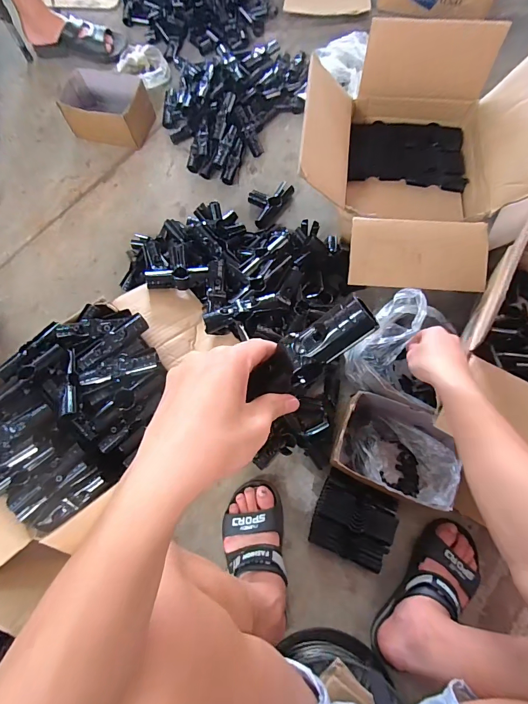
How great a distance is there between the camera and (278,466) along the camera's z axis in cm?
70.0

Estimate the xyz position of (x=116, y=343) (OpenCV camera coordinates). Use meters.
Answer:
(-0.252, -0.015, 0.611)

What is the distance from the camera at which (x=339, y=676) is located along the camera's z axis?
0.51 meters

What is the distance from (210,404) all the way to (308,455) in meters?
0.51

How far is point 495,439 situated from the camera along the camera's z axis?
372 millimetres

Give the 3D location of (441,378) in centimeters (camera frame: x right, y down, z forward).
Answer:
(22.3, 3.3, 44.8)

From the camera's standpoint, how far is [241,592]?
1.378ft

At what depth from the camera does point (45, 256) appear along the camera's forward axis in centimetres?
85.7

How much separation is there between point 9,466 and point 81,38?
1217 mm

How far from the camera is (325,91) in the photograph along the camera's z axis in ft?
2.39

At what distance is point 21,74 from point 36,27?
0.442 feet

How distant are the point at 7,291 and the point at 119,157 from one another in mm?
453

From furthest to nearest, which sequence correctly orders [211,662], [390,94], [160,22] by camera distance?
[160,22], [390,94], [211,662]

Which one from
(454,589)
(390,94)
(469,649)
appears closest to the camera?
(469,649)

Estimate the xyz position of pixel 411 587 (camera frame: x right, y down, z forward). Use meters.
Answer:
(0.240, 0.384, 0.583)

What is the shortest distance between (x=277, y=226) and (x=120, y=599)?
79.9cm

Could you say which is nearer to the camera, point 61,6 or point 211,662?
point 211,662

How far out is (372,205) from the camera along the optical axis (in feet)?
2.69

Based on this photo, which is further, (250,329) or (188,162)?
(188,162)

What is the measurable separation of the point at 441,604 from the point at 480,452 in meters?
0.33

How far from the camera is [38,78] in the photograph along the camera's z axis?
107.2 centimetres

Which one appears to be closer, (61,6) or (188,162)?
(188,162)

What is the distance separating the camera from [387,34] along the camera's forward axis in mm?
737
